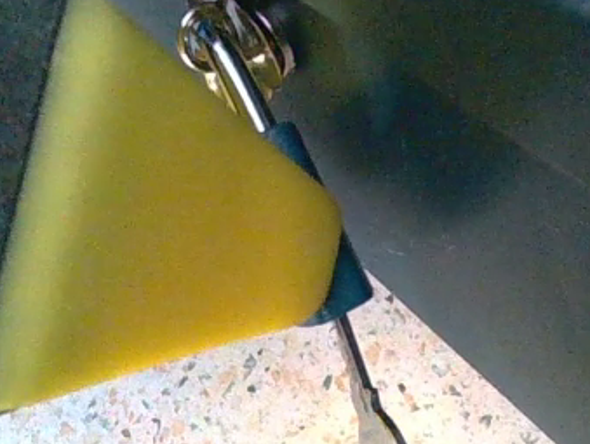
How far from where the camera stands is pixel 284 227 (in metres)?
0.076

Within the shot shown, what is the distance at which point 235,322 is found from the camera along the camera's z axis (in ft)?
0.240

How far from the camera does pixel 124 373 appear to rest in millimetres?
64

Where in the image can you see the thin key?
(368,385)

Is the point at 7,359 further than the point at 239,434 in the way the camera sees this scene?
No

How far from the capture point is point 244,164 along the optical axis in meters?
0.070

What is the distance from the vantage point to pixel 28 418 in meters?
0.185

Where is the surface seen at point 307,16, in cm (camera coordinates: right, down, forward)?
(0.2, -2.6, 8.8)

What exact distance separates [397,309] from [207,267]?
89 millimetres

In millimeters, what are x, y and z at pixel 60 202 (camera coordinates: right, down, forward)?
(-18, -1, 56)

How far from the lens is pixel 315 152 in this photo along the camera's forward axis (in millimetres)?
119

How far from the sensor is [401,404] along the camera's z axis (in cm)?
14.1

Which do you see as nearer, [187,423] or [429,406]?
[429,406]

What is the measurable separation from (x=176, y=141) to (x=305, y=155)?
26 millimetres

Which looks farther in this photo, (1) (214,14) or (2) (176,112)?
(1) (214,14)

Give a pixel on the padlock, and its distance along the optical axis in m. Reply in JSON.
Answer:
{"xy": [341, 281], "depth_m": 0.087}

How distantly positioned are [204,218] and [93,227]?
1.2 cm

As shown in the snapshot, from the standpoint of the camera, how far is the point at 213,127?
6.6 centimetres
